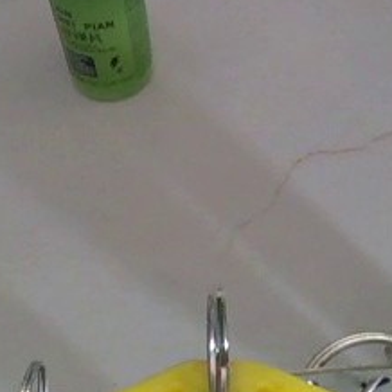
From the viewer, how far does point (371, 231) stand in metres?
0.359

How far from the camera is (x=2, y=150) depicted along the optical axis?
15.55 inches

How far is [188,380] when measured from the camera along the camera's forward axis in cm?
8.7

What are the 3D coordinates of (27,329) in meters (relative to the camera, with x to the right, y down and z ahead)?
(-0.079, 0.063, 0.342)

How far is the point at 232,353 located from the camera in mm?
332

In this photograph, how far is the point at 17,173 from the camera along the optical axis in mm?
387

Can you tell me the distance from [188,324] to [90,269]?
2.23 inches

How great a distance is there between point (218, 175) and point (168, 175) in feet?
0.089

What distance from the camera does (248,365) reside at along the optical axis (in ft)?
0.296

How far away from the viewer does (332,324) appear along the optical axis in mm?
335

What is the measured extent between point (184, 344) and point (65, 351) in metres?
0.055

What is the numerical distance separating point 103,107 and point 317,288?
16.0 cm

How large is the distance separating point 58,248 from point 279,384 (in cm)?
28.9

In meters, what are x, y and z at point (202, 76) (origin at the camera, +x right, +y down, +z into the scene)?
(0.004, -0.071, 0.416)

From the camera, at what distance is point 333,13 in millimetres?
436

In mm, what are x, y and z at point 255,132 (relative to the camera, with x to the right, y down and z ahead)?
(34, -36, 393)

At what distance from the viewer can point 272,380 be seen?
8.6 centimetres
